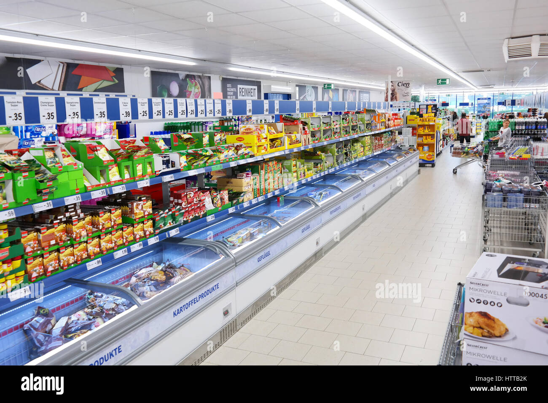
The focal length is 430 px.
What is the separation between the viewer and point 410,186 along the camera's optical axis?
1148 centimetres

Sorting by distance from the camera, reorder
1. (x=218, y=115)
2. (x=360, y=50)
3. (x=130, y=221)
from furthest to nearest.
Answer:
(x=360, y=50)
(x=218, y=115)
(x=130, y=221)

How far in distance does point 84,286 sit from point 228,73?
44.6 feet

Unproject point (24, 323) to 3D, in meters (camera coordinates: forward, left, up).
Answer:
(2.77, 1.62, -0.79)

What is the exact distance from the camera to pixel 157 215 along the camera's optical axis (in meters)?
3.75

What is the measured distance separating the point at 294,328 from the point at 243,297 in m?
0.58

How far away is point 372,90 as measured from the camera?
30.1 metres

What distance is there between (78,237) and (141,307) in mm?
664

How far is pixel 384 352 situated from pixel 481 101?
1458 inches

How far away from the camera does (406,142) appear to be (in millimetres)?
13375

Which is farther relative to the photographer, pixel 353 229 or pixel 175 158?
pixel 353 229

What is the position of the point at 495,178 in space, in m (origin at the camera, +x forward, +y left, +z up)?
(6.10, -3.16, 0.33)

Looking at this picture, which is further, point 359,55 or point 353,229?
point 359,55

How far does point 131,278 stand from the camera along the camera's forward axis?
3.60 m

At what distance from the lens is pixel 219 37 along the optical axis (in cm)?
822

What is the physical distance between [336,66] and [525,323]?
13.1 metres

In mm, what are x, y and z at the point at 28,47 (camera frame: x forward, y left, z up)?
(8766, 5021, 3147)

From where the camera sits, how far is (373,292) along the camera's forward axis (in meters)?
4.93

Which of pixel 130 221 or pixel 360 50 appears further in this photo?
pixel 360 50

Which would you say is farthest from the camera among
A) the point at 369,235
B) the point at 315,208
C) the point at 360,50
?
the point at 360,50

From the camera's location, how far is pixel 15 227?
8.80ft

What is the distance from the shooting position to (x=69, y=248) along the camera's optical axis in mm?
2945

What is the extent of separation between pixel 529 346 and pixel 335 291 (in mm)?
3175
